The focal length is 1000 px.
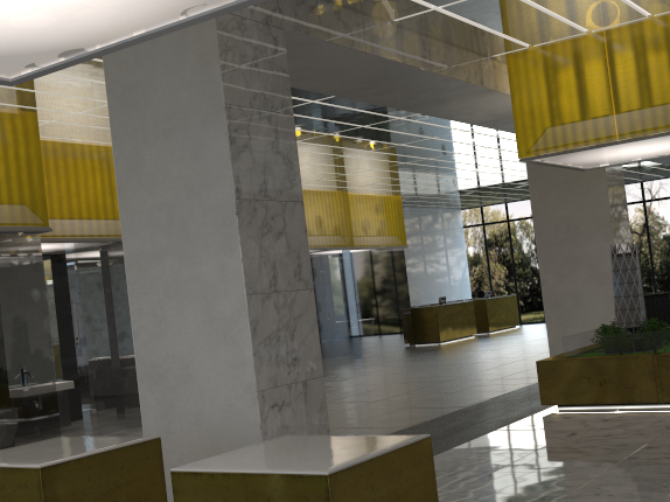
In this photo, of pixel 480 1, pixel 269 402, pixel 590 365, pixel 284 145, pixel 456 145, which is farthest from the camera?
pixel 456 145

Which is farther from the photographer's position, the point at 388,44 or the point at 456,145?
the point at 456,145

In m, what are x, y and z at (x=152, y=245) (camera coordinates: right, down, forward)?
(-2.02, -0.06, 10.89)

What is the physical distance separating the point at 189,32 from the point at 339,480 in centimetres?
586

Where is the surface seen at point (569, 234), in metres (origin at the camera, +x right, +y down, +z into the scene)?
(4.92, -0.35, 22.80)

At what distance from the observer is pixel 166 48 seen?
10751 millimetres

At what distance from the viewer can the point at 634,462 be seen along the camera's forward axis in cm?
1215

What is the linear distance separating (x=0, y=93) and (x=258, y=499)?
403 inches

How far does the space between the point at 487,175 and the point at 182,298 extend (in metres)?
26.8

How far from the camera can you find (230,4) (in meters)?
6.29

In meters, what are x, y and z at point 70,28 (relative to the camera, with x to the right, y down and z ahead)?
(-1.70, -1.44, 6.29)

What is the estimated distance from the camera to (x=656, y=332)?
16851 mm

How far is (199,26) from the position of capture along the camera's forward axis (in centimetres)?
1053

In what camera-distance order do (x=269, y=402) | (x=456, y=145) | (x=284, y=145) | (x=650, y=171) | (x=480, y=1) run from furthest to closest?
(x=650, y=171)
(x=456, y=145)
(x=480, y=1)
(x=284, y=145)
(x=269, y=402)

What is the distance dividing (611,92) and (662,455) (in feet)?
20.5

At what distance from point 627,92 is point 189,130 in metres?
8.28

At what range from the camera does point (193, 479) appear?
683 cm

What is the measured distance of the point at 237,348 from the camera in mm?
10361

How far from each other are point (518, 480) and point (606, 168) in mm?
12251

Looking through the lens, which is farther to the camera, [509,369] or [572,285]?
[509,369]

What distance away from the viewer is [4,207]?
15.5 m

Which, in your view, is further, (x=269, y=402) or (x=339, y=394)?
(x=339, y=394)

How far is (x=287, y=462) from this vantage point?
6806 mm
